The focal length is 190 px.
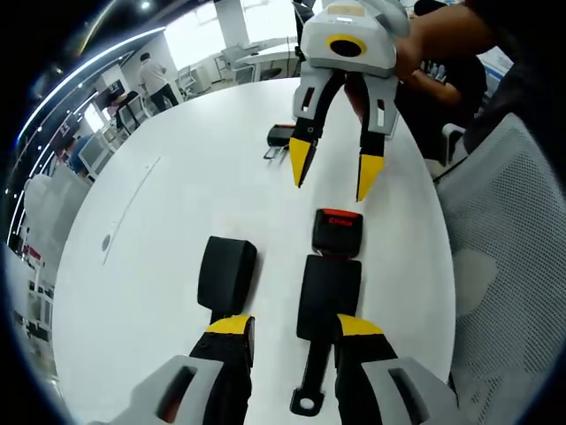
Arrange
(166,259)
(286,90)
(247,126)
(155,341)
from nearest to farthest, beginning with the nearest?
(155,341), (166,259), (247,126), (286,90)

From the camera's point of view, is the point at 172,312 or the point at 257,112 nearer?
the point at 172,312

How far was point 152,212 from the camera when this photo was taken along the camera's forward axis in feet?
0.844

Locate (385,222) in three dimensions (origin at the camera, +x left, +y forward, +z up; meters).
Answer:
(-0.108, 0.198, 0.003)

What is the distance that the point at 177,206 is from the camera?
253 mm

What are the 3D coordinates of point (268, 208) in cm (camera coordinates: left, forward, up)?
(2.9, 22.7, 2.1)

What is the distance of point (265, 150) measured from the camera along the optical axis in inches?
11.26

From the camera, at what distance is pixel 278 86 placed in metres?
0.475

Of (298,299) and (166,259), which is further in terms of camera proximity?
(166,259)

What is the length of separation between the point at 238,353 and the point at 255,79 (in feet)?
7.721

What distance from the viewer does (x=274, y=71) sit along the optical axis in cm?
184.6

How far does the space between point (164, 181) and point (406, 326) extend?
43.1cm

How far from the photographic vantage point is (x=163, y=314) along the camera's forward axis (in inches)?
6.75

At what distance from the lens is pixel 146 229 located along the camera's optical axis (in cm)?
24.1

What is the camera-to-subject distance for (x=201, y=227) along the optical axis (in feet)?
0.745

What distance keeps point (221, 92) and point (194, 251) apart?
66.1 centimetres

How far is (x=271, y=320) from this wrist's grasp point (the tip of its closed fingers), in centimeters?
6.1

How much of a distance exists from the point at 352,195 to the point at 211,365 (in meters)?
0.220

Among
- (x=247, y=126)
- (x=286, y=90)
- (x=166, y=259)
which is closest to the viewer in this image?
(x=166, y=259)

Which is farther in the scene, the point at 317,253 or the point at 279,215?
the point at 279,215

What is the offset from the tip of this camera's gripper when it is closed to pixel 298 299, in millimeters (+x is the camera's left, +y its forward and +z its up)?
(-3, 54, -12)

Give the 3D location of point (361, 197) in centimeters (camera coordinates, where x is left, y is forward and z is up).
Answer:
(-6.7, 17.2, 2.8)

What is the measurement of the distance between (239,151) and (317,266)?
24.3 cm

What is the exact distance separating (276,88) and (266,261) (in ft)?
1.735

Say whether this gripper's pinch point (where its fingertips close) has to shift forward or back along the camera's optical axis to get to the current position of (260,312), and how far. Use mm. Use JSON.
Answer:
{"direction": "forward", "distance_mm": 52}

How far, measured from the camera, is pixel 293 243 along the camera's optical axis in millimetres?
200

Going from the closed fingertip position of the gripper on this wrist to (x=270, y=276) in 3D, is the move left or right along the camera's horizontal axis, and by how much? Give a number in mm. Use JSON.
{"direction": "left", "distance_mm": 26}
